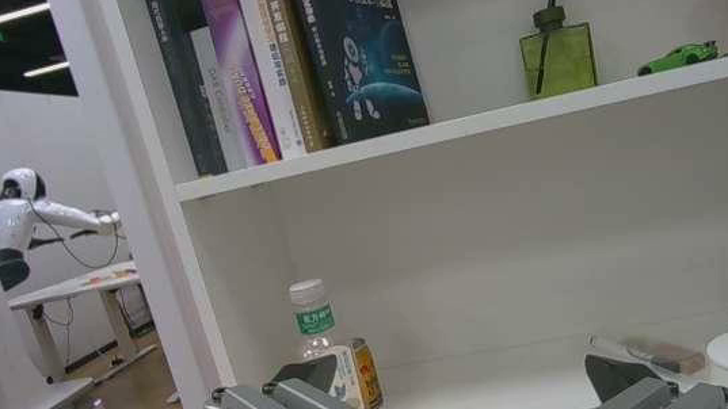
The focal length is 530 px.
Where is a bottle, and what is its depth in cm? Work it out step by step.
Position in the image: (557, 53)
Endpoints: (522, 56), (591, 44)
Size in pixels = √((591 − 522)² + (56 − 44)²) = 70 px
Real size ≈ 8.7 cm
Depth = focal length × real size ÷ size in pixels = 530 × 8.7 ÷ 70 = 65.9 cm
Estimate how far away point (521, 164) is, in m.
0.745
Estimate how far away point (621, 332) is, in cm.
75.0
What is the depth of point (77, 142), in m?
4.412
